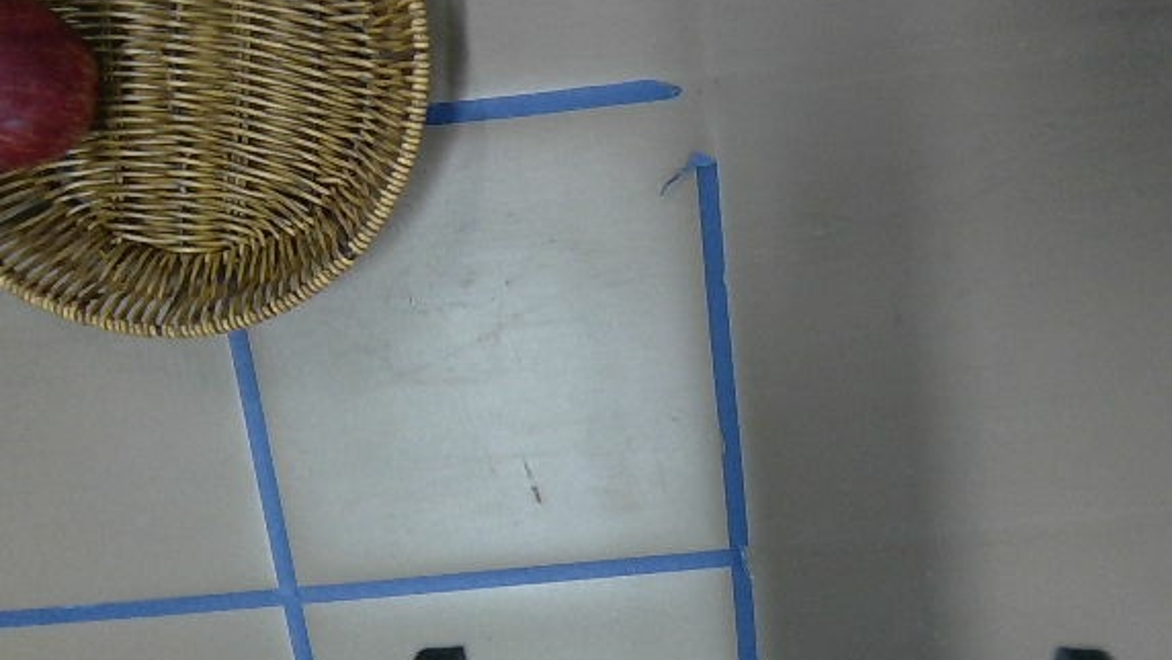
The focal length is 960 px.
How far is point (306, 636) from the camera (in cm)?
52.3
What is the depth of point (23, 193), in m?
0.450
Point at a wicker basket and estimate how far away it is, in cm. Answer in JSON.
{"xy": [242, 3], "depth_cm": 43.0}
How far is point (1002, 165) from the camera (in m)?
0.450
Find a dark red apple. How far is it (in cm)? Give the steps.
Pixel: (48, 64)
Opposite edges: (49, 11), (49, 160)
Size in the image = 160 - 11 = 149 px
Physical size ≈ 6.3 cm
Distance = focal length × physical size / size in the image = 960 × 6.3 / 149 = 40.6 cm
